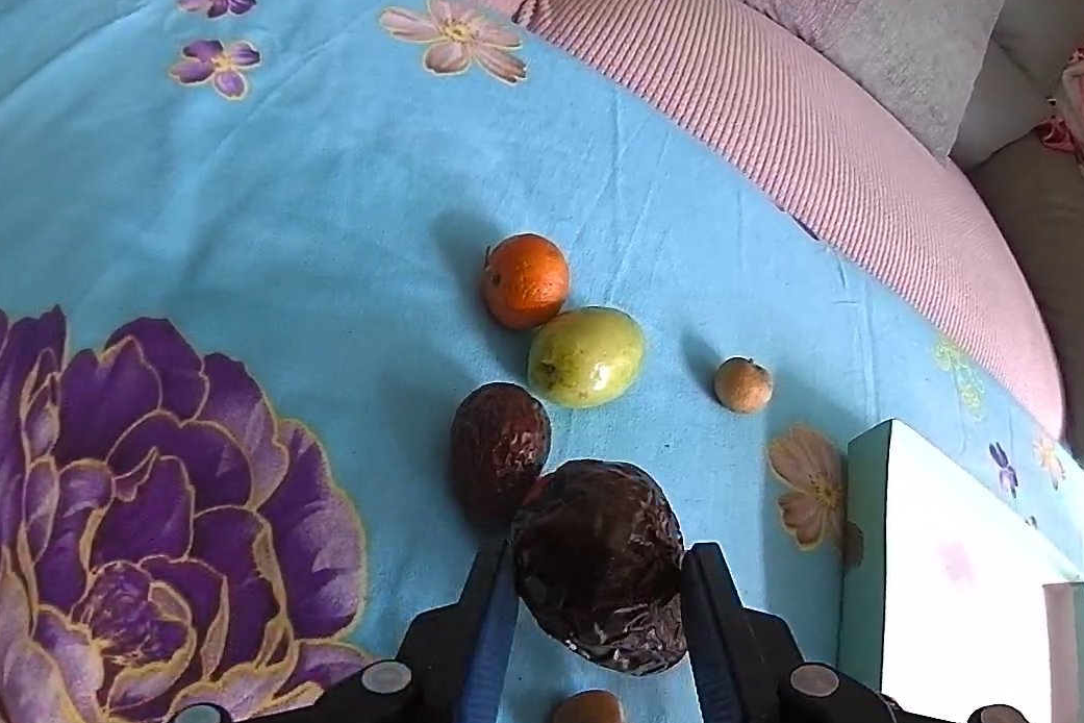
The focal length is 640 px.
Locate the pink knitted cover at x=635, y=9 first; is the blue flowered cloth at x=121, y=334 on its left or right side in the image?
left

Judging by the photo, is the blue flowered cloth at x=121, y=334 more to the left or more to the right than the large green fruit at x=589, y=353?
left

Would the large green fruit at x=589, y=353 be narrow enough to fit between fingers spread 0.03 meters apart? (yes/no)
No.

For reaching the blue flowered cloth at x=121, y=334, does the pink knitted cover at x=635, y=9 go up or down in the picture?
down

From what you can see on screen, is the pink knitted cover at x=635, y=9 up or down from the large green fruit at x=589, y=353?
up

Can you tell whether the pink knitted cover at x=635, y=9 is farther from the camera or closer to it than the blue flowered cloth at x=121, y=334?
farther

